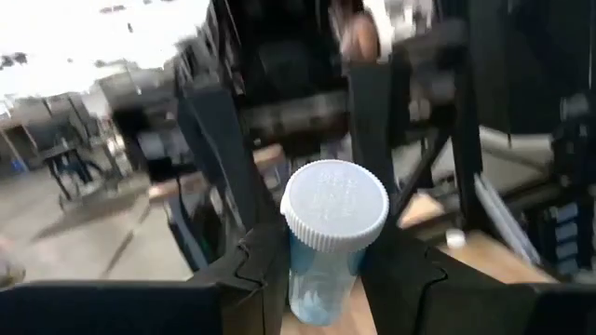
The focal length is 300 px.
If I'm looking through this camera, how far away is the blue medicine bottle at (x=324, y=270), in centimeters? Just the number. 8.6
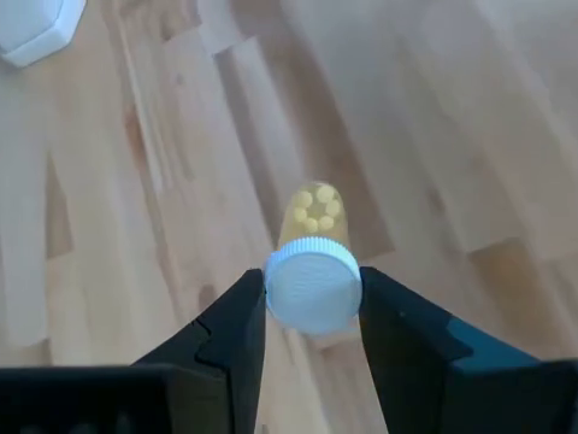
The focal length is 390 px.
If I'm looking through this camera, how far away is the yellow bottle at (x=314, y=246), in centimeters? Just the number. 9.7
